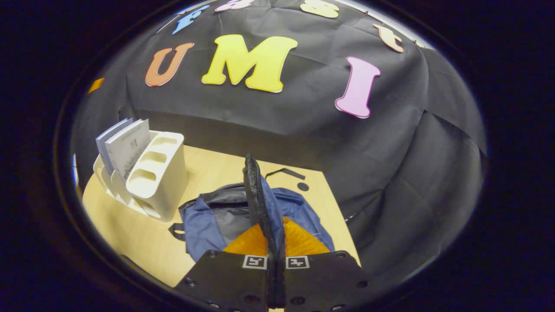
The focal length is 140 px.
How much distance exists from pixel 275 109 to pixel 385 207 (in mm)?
832

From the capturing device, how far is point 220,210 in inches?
14.55

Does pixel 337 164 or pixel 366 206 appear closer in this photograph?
pixel 337 164

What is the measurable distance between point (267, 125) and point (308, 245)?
1.773ft

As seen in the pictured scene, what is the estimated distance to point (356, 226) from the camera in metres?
0.783

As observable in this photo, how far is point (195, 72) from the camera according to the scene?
16.38 inches

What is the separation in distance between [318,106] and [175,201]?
0.625 m

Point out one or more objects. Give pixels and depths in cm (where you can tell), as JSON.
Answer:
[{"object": "blue fabric schoolbag", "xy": [204, 221], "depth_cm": 31.8}, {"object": "light wooden table", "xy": [130, 225]}]

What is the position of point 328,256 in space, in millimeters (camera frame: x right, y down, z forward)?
(32, 59, 66)

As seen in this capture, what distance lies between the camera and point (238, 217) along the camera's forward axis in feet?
1.199

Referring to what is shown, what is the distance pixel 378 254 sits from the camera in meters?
0.516

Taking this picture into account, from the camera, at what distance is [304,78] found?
42.7cm

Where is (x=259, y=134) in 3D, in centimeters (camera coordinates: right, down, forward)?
(-6.0, -16.9, 58.2)

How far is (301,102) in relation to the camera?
48.8 cm

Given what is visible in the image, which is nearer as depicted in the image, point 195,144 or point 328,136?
point 328,136

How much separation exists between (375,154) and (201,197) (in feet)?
2.515

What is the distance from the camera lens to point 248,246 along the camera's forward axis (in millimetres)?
89

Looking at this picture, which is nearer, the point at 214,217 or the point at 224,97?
the point at 214,217
